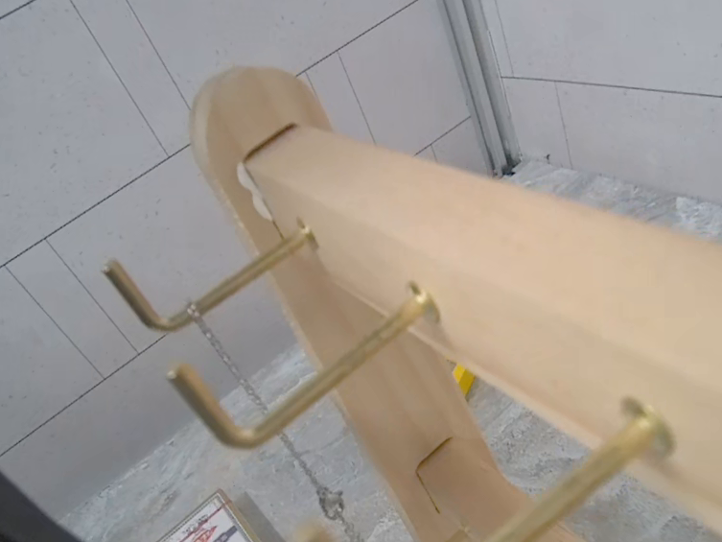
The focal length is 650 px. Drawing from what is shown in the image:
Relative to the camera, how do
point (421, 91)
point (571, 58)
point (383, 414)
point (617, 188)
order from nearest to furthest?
point (383, 414), point (617, 188), point (571, 58), point (421, 91)

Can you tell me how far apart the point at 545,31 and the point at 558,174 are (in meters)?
0.121

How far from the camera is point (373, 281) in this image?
108 millimetres

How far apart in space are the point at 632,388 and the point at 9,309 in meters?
0.642

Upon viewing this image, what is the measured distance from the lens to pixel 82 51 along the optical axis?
0.599 m

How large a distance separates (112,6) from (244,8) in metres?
0.107

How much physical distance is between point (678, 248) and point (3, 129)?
2.024ft

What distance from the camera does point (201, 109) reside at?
14.0 cm

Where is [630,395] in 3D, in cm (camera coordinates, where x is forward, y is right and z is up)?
(5.9, 2.6, -1.1)

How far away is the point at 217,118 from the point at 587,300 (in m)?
0.093

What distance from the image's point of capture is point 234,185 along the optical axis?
0.139 m

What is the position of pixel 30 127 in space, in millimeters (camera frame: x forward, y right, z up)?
(594, -258, 98)

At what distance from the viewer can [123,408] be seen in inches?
26.27

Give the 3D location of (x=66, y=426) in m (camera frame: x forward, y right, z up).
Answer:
(0.649, -0.276, -0.145)

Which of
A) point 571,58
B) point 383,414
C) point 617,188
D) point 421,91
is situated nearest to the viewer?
point 383,414

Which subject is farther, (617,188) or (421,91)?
(421,91)

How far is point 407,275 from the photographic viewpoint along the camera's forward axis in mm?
93

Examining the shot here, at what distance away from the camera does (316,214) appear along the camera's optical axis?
11.6 centimetres

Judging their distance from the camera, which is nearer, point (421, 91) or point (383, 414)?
point (383, 414)

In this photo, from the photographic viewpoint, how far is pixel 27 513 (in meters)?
0.100

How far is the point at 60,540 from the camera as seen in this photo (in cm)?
9.7

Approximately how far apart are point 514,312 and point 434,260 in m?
0.015

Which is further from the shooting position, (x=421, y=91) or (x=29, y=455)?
(x=421, y=91)
